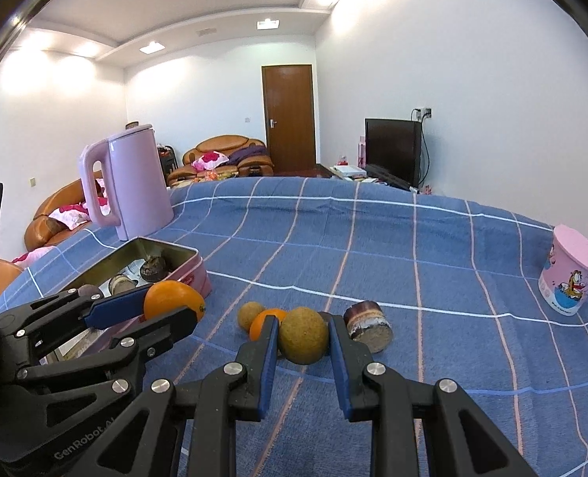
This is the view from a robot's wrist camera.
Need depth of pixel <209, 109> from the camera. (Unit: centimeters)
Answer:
around 358.8 cm
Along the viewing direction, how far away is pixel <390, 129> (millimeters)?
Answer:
around 1540 mm
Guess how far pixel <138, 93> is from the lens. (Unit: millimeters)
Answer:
around 3142 mm
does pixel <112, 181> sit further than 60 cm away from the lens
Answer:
no
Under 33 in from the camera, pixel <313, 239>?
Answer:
yes
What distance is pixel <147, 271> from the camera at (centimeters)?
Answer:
around 26.4 cm
